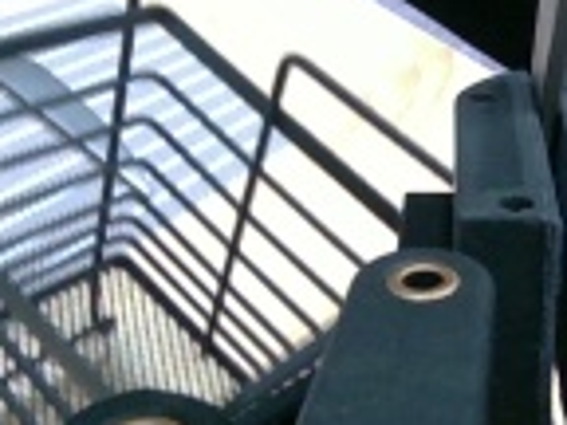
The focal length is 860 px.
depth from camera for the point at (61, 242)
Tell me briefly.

Along the camera's viewing axis, the point at (61, 242) is 33.5 cm out.

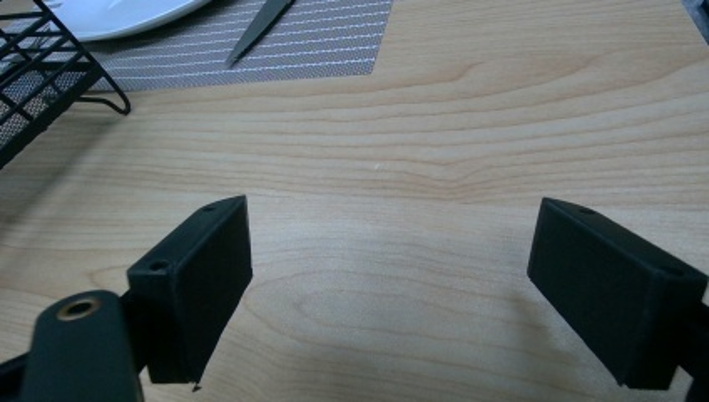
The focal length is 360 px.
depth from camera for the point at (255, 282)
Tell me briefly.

Along the camera's viewing axis, the point at (255, 282) is 13.3 cm out.

